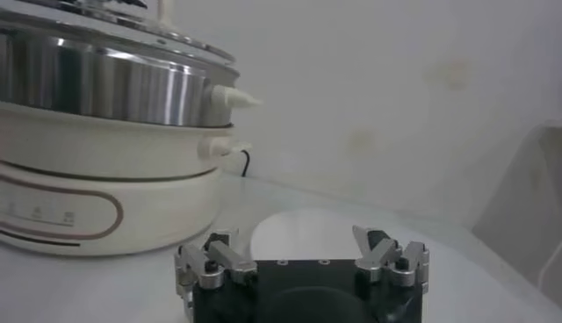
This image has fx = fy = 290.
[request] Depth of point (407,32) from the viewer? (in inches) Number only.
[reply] 23.1
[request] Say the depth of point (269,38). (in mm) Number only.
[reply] 642
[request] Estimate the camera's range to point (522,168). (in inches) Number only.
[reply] 23.3
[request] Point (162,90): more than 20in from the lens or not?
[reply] No
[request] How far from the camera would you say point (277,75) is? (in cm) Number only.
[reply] 64.5
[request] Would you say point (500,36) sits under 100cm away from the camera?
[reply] Yes
